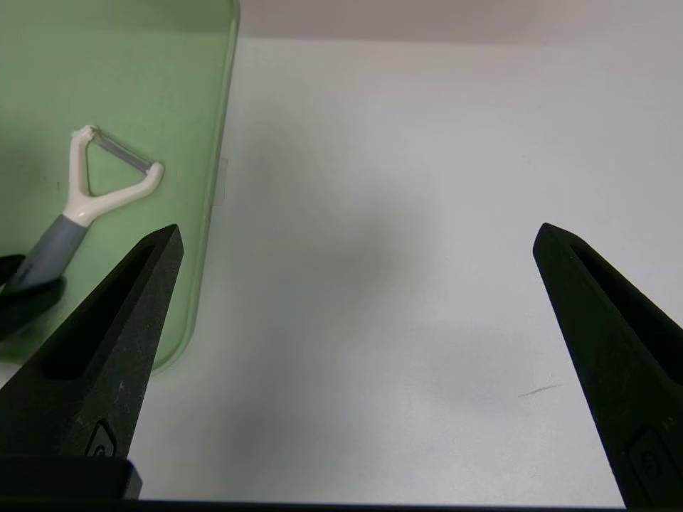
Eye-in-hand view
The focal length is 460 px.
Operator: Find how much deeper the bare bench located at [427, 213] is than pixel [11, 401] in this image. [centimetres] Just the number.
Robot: 21.3
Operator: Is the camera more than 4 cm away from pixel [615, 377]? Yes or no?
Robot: Yes.
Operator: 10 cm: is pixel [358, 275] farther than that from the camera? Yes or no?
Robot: Yes.
